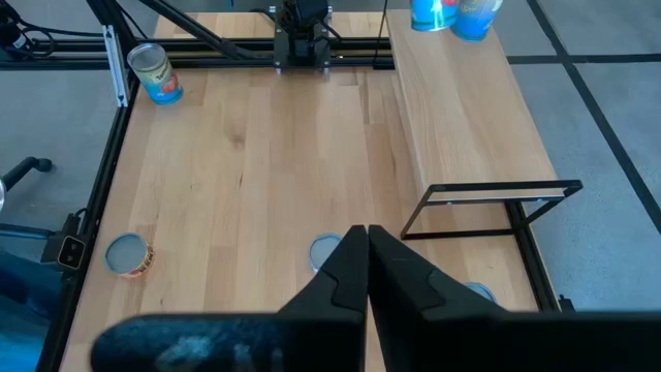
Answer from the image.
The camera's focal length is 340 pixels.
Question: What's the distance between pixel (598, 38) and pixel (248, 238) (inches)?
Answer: 102.1

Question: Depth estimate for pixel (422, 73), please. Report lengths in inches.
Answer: 21.9

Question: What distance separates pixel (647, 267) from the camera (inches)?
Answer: 55.9

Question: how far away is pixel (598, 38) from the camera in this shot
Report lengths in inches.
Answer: 82.0

